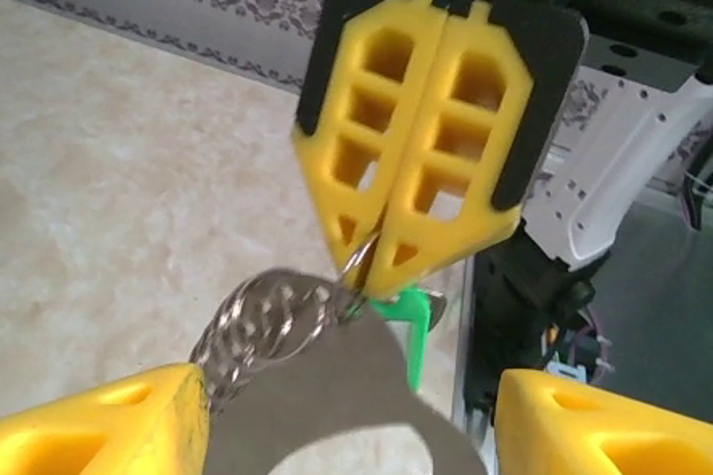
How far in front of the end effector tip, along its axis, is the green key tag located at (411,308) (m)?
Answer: 0.051
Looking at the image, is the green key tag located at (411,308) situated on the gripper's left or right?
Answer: right
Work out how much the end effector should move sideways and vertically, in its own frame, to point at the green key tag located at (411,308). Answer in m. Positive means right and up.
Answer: (0.014, -0.024)
